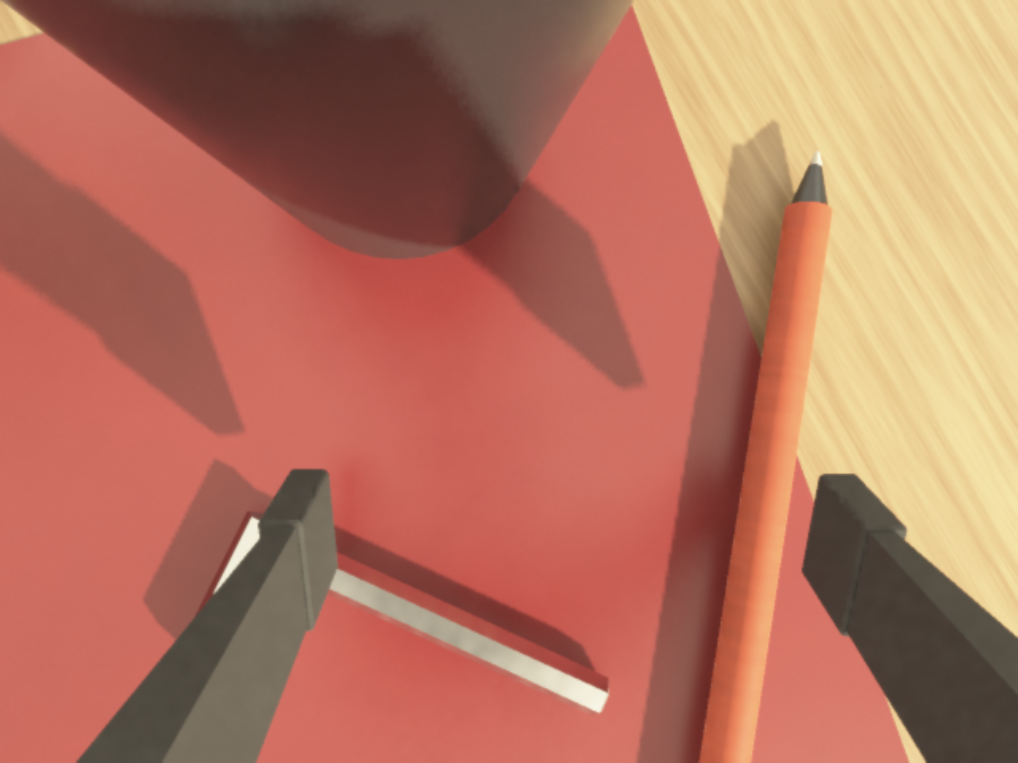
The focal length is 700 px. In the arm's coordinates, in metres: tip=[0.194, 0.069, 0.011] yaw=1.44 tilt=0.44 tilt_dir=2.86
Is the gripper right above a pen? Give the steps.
Pen: pixel (769, 474)
Spot straight below the gripper: (554, 508)
Error right in the picture ≈ 0.039 m
Error up in the picture ≈ 0.007 m
Picture right, in the arm's axes = (cos(yaw), sin(yaw)) = (cos(1.44), sin(1.44)) = (0.130, 0.991)
Picture up, in the arm's axes = (-sin(yaw), cos(yaw)) = (-0.991, 0.130)
Move = error right · picture right + error up · picture up = 0.039 · (0.130, 0.991) + 0.007 · (-0.991, 0.130) = (-0.002, 0.040) m
Target = tip + move = (0.194, 0.069) + (-0.002, 0.040) = (0.192, 0.109) m
Distance to move = √((-0.002)² + 0.040²) = 0.040 m
Lined up (within 0.02 m)? 0.040 ≥ 0.02, so no
